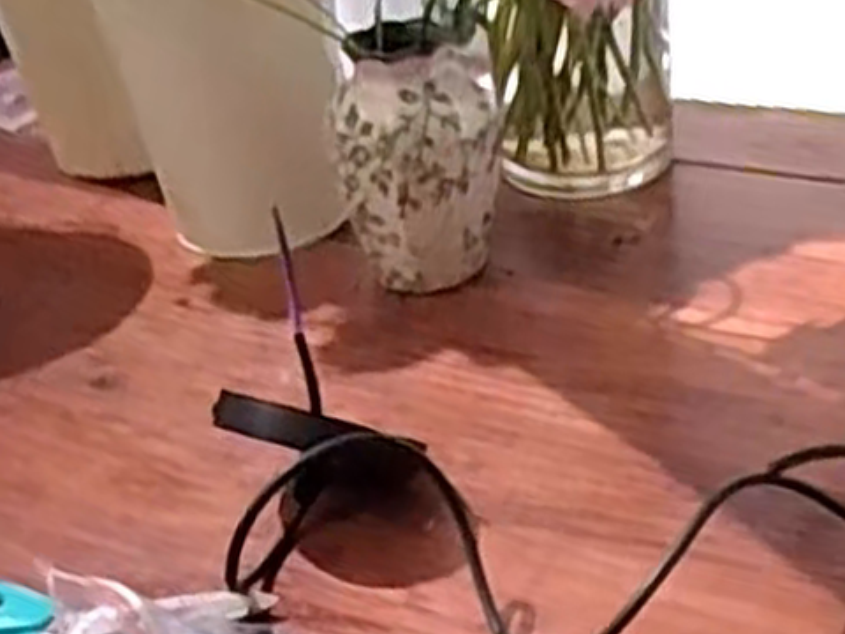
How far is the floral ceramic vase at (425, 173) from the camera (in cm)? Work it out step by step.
Endpoints: (415, 20), (415, 294)
Actual size ≈ 15.8 cm
Size in pixels = 294 - 20 = 274 px
Focal length ≈ 1320 px
Depth = focal length * actual size / size in pixels = 1320 * 15.8 / 274 = 76.1 cm
